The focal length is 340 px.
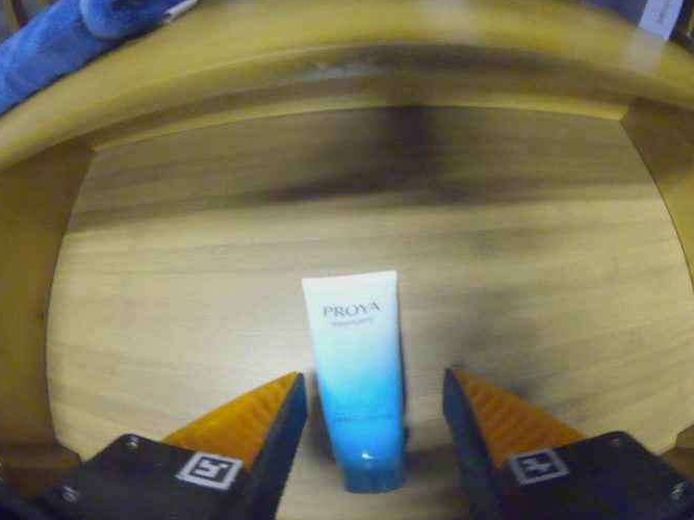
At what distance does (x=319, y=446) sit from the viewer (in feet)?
0.478

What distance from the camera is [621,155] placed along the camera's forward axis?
0.619 ft

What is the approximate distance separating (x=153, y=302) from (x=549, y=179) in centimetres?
26.4

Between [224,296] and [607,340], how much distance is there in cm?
21.5

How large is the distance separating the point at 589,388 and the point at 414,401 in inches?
3.79

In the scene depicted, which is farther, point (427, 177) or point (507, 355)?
point (427, 177)

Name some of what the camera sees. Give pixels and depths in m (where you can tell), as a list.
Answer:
- single tube (359, 372)
- drawer (140, 300): 0.184 m
- rolled blue towel (68, 34)
- wooden bench (369, 28): 0.107 m

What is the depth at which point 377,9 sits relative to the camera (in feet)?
0.383

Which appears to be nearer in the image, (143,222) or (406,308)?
(406,308)

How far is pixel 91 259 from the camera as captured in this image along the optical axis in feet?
0.657

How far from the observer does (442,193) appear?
19.3 cm

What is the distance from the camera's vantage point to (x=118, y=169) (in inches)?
9.15

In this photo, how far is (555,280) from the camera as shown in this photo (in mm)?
163

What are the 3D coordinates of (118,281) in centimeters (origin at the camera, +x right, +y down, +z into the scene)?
(-15.4, 1.7, 19.1)

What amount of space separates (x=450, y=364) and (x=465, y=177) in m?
0.127

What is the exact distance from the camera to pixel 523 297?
0.163 metres

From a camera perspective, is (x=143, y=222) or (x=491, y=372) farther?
(x=143, y=222)

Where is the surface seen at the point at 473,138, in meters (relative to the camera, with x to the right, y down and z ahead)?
(0.085, -0.094, 0.206)
